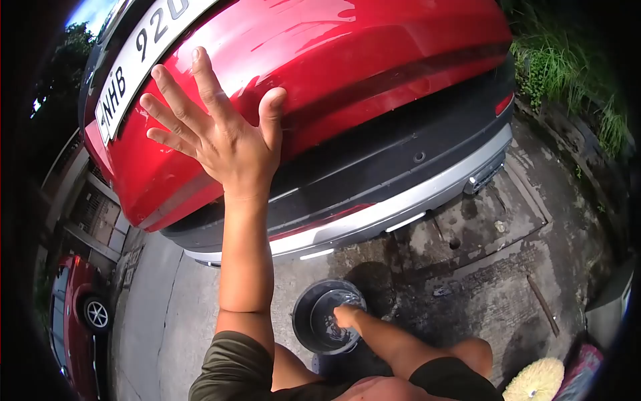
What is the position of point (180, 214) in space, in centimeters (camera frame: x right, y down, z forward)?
(-29.4, 2.1, 33.6)

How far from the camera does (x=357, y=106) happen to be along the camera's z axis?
0.740 ft

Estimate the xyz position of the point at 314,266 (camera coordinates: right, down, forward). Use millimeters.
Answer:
(-65, 316, 1014)

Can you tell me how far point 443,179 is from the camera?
1.323 ft

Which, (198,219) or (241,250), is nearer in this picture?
(241,250)

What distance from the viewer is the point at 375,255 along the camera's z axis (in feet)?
2.97

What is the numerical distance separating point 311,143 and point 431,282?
0.75 meters

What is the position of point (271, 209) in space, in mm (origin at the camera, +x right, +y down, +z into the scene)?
(-110, 11, 395)

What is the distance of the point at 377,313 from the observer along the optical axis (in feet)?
2.40

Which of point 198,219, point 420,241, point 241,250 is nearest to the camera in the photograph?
point 241,250

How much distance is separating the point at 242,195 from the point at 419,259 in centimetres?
80.1

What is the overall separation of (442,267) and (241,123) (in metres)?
0.86

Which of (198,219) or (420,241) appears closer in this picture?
(198,219)

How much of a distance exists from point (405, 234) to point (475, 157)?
57.9 cm

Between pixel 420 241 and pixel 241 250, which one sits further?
pixel 420 241

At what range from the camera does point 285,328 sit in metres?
0.87

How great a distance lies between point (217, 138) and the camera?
0.559 ft

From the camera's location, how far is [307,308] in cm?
70.1

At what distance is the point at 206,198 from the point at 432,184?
444 millimetres

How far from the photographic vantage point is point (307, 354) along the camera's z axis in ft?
2.42

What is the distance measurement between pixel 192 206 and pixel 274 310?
2.745 feet

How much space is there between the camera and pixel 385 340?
36.3cm

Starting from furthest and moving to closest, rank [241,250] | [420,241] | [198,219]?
1. [420,241]
2. [198,219]
3. [241,250]
